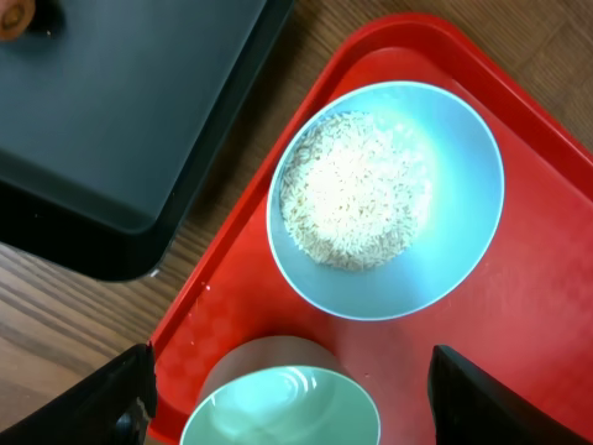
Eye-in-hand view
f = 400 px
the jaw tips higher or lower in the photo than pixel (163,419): higher
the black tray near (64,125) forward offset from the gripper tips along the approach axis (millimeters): 130
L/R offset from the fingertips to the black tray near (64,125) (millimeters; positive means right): -115
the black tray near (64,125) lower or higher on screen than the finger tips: higher
